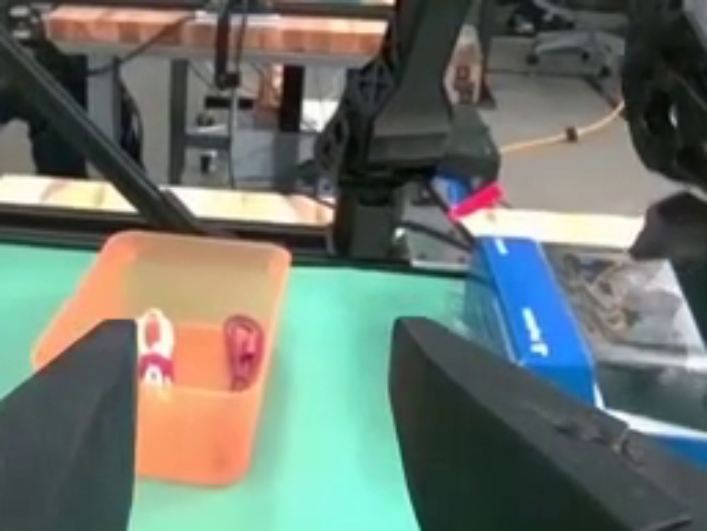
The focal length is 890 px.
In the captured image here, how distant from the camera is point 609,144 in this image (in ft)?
11.248

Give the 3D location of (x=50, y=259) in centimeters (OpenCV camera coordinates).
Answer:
(-24.4, -0.4, 69.4)

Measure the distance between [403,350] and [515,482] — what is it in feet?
0.090

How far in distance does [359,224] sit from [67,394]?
62.7 cm

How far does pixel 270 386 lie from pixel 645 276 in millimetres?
261

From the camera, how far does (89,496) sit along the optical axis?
76mm

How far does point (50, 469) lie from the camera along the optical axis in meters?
0.067

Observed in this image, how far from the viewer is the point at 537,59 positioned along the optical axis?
13.204ft

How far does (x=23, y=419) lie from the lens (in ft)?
0.247

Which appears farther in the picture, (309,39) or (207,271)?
(309,39)

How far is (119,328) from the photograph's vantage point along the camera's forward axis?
0.328 feet

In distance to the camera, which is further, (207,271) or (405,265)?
(405,265)

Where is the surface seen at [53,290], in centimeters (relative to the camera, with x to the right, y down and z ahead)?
(-22.6, 1.9, 65.0)

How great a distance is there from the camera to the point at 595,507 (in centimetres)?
6.8

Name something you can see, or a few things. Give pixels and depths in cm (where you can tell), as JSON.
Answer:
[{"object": "table", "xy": [276, 34], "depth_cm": 154.7}, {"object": "red-pink cable", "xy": [243, 345]}]

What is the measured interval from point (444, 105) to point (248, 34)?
3.233 ft

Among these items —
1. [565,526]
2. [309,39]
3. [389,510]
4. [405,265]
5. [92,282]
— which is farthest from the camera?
[309,39]

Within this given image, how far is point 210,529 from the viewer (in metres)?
0.457
